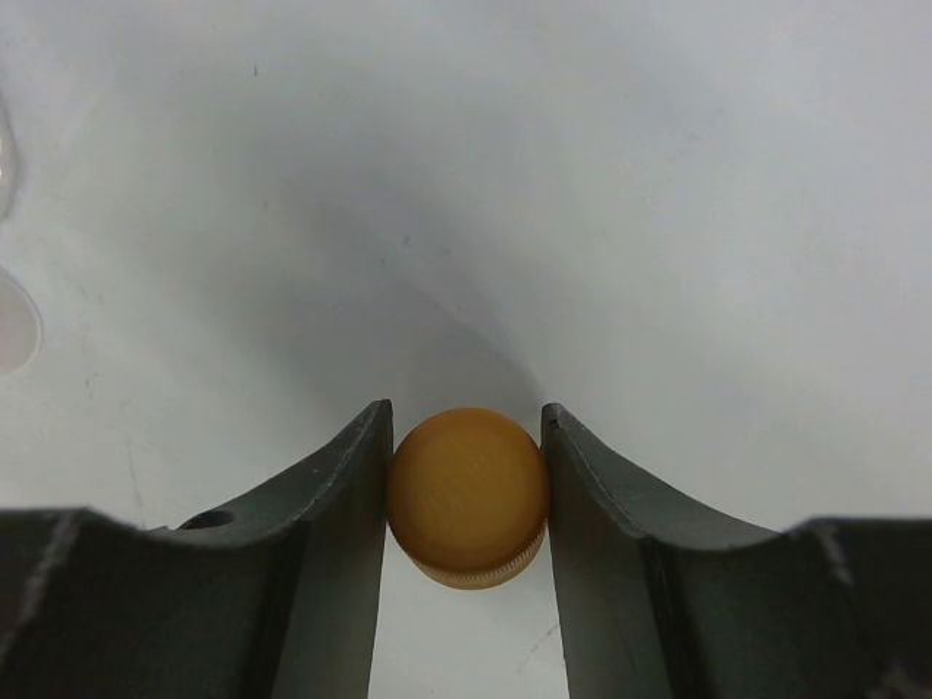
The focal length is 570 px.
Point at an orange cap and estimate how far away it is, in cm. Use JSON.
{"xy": [468, 476], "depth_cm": 12.9}
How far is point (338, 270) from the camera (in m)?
0.151
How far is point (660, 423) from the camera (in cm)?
15.4
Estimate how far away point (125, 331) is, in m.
0.162
